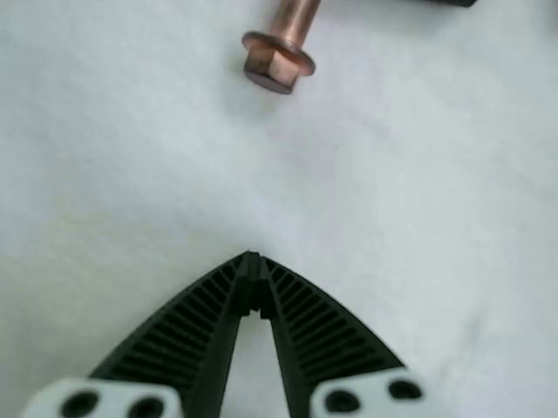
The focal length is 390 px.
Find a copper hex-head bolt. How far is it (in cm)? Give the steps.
Pixel: (275, 61)
Endpoints: (242, 42), (301, 46)
Apparent size = √((301 - 242)² + (46 - 42)²) = 59 px
Real size ≈ 1.6 cm
Distance from the camera = focal length × real size / apparent size = 390 × 1.6 / 59 = 10.6 cm
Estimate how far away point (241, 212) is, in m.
0.122
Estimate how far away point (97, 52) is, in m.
0.119
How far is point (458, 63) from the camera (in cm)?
11.3
